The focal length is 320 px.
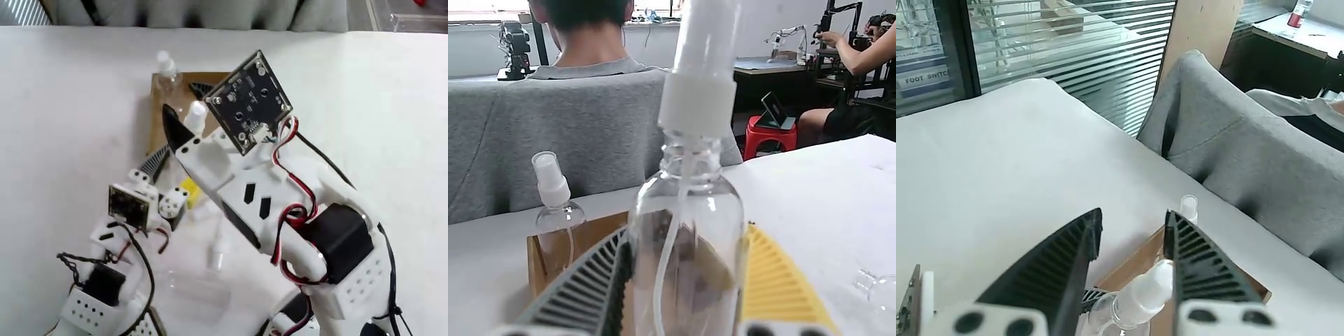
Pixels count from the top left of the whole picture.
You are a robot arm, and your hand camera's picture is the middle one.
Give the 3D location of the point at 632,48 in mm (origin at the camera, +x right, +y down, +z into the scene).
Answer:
(-317, -962, 2524)

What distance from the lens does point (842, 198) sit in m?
0.52

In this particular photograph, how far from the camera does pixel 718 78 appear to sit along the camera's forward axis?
3.63 inches

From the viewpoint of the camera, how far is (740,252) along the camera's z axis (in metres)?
0.12

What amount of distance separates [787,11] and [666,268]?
3.16 metres

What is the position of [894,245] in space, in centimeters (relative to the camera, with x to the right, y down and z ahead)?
(29.0, 9.9, 41.2)

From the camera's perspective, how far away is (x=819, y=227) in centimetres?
45.2

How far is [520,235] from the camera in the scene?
431 millimetres

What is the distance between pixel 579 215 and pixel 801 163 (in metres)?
0.48

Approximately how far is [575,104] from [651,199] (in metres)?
0.39

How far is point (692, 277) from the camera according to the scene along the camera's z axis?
0.11 metres

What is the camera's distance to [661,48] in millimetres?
2623

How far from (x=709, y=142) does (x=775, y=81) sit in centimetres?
219.9

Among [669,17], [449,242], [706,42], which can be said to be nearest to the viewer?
[706,42]

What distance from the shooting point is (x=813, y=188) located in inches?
21.61

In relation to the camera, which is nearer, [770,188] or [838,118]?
[770,188]

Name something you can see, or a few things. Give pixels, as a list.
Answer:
- clear bottle (682,231)
- box (536,259)

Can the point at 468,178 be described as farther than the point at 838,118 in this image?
No
